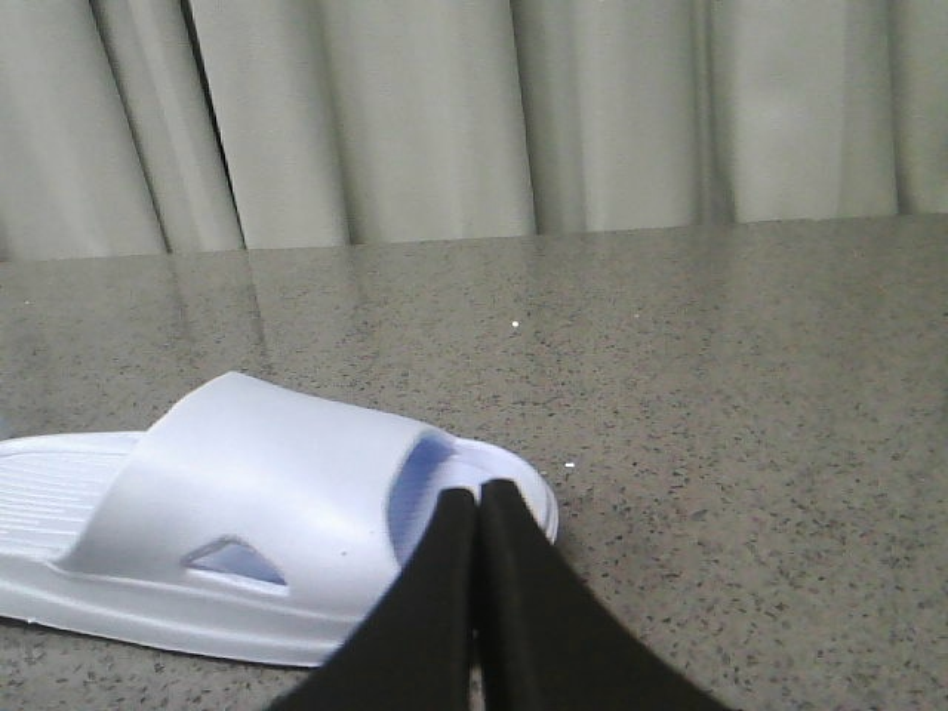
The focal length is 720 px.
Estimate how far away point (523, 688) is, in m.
0.063
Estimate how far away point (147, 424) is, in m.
0.364
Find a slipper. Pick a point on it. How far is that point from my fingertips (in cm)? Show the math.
Where the fingertips would meet: at (483, 536), depth ~ 11.7 cm
Slipper: at (242, 529), depth ~ 20.7 cm
Forward = object depth - fingertip depth = 20.7 - 11.7 = 9.0 cm
Right of the fingertips ~ -6.8 cm
Down from the fingertips ~ 2.2 cm
Straight-line distance = sqrt(forward**2 + right**2 + down**2) = sqrt(9.0**2 + (-6.8)**2 + 2.2**2) = 11.5 cm
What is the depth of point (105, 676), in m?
0.215
